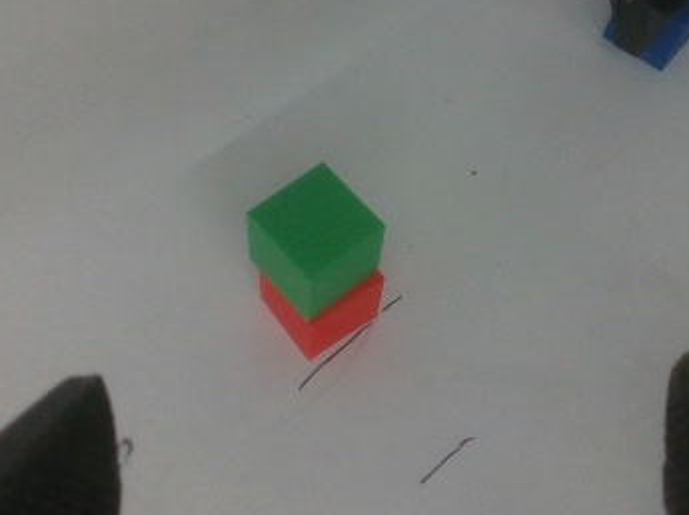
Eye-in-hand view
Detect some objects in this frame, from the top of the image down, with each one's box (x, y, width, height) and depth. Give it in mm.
1. green cube: [248, 164, 137, 157]; 425 mm
2. red cube: [260, 271, 125, 88]; 494 mm

